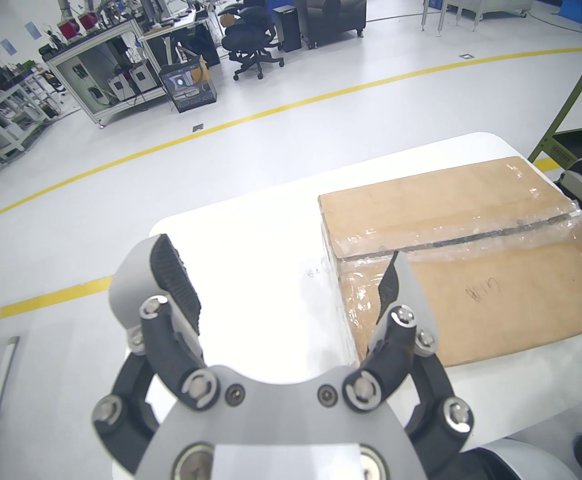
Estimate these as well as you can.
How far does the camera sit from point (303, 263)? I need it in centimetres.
46
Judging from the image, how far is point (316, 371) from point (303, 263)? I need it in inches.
8
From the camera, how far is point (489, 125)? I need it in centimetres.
141
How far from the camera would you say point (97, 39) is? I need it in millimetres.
2100
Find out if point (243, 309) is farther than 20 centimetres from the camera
Yes.
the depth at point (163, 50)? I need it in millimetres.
2276
